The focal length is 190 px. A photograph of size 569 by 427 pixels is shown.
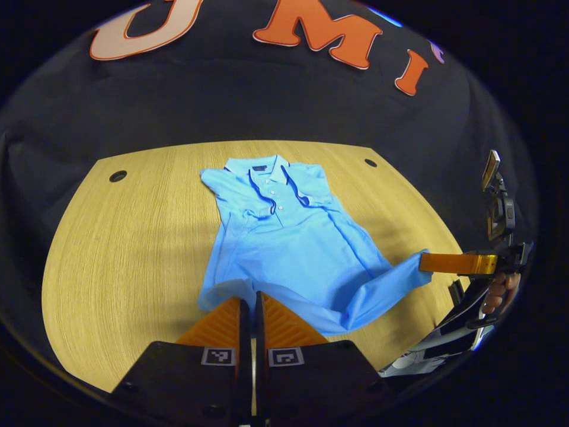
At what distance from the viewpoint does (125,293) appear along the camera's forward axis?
0.194 m

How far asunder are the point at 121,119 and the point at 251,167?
16.17 inches

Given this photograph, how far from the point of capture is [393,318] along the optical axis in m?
0.264

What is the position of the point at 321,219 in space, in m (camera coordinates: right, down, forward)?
(0.078, 0.014, 0.393)

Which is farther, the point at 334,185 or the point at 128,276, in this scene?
the point at 334,185

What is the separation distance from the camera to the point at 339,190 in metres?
0.486

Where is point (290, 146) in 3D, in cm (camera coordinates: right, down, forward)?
(2.6, -25.4, 59.8)

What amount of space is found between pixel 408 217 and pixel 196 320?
57.9 cm

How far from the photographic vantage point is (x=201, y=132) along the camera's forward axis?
0.475 metres

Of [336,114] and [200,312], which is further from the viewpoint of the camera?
[336,114]

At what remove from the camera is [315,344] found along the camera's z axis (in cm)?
7.0

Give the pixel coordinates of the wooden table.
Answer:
(127, 249)

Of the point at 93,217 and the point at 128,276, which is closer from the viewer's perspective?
the point at 128,276

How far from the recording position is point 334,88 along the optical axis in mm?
443

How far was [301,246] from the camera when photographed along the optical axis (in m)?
0.336

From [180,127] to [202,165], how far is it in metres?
0.155

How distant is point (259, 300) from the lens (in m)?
0.128

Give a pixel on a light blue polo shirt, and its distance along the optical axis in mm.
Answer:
(287, 237), 344 mm

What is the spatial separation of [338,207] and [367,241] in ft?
0.349
